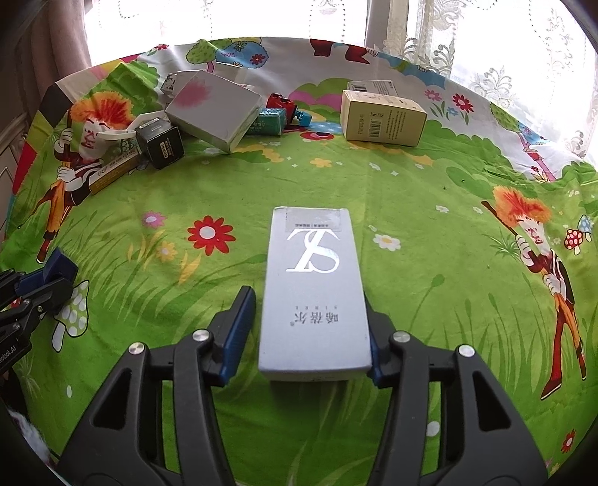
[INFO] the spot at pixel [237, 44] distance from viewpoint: 307 millimetres
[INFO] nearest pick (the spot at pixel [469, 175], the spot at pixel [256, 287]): the spot at pixel [256, 287]
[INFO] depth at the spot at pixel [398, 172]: 212 millimetres
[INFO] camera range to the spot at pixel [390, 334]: 81 millimetres
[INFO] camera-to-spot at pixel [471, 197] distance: 195 millimetres
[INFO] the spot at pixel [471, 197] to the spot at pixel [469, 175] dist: 50 millimetres
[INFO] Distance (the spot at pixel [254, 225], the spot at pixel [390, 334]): 117 millimetres
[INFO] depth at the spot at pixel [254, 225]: 163 millimetres
